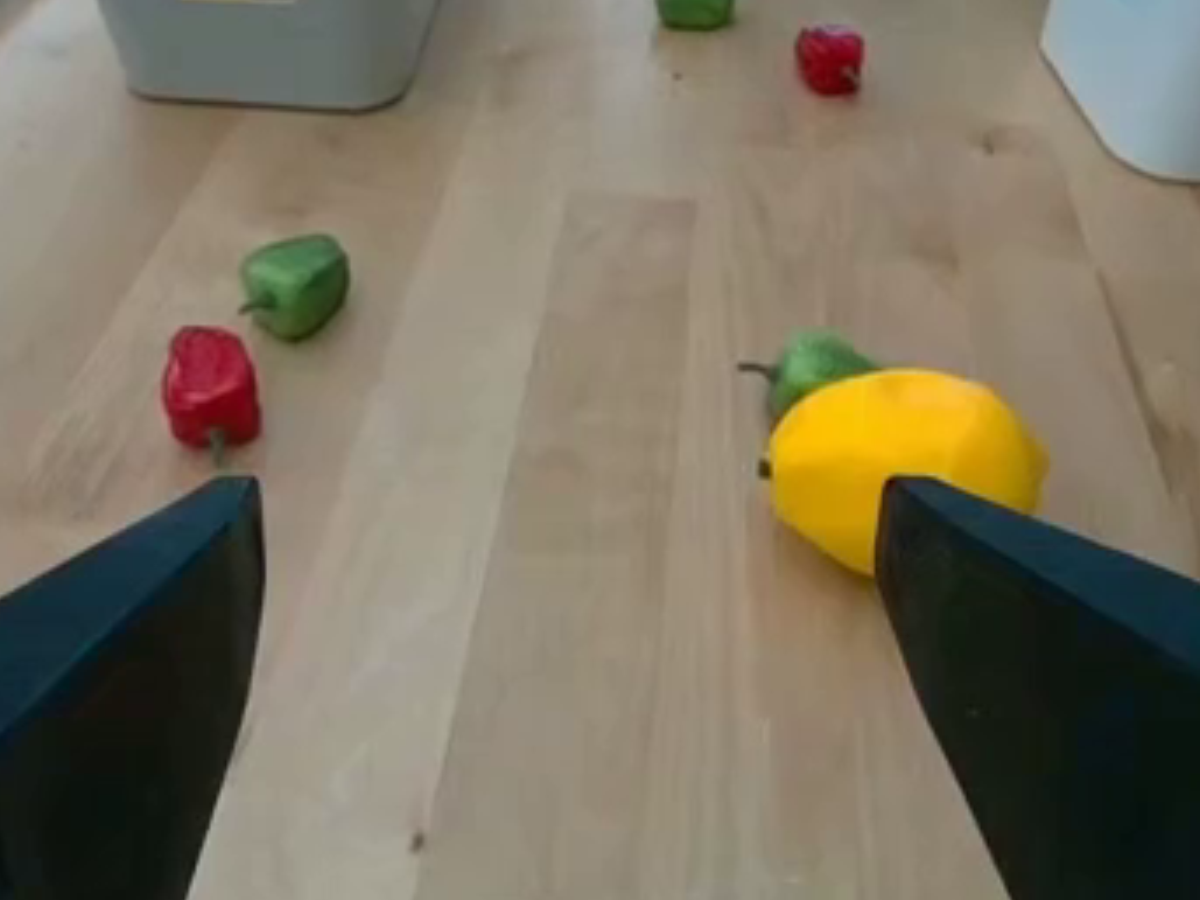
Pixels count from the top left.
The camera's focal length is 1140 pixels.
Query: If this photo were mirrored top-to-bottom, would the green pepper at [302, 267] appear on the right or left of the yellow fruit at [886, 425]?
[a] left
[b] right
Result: [a] left
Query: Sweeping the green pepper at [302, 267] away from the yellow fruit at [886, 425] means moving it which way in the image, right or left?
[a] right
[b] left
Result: [b] left
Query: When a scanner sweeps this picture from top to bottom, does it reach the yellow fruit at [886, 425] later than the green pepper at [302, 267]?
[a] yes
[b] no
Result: [a] yes
